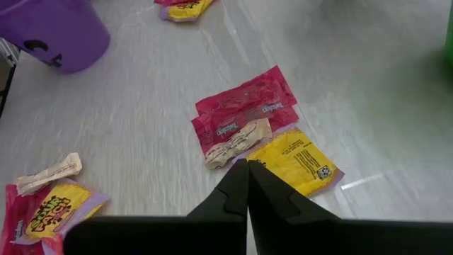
**my fingertips and the yellow packet: how far apart (centimeters)?**
12.5 cm.

